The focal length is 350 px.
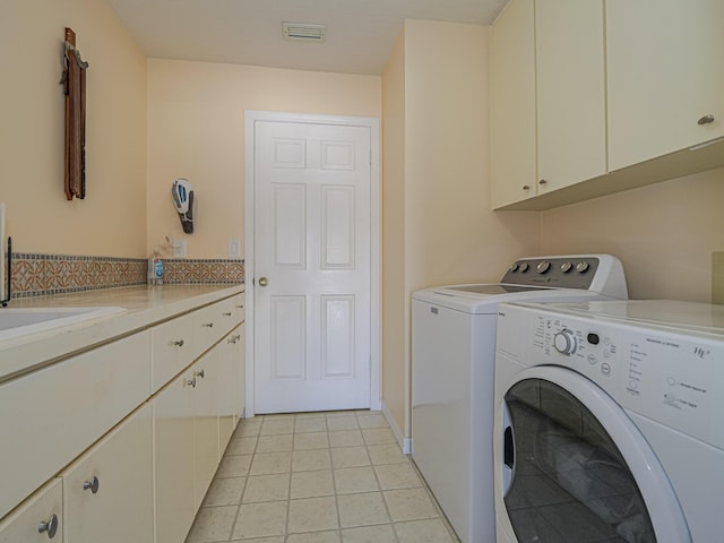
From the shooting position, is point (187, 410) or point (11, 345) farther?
point (187, 410)

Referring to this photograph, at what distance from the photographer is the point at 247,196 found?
2371mm

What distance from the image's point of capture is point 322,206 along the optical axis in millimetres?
2451

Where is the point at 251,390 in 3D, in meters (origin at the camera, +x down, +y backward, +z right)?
(0.81, -2.38, -0.75)

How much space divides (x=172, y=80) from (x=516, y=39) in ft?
6.89

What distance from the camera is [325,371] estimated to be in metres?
2.46

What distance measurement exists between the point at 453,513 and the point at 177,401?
1.06m

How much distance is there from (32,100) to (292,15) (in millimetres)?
1283

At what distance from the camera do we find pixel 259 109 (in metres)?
2.39

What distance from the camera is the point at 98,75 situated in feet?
5.69

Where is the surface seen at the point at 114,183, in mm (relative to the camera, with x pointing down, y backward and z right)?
(-474, -1892, -1336)

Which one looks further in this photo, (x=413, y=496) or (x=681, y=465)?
(x=413, y=496)

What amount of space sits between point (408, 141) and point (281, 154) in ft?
3.14

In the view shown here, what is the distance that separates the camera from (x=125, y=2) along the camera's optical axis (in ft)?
5.98

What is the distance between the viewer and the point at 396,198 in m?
2.09

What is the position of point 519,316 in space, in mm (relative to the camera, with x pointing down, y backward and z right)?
(128, -1003, 452)

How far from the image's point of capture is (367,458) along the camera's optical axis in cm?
187

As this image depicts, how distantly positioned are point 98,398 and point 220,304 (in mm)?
983

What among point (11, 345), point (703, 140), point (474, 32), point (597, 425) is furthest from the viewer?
point (474, 32)

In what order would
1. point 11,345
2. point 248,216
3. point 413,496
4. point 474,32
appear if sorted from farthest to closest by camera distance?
point 248,216, point 474,32, point 413,496, point 11,345

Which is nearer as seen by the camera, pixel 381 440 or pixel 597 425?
pixel 597 425

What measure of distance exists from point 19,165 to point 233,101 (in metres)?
1.42

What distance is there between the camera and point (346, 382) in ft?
8.14
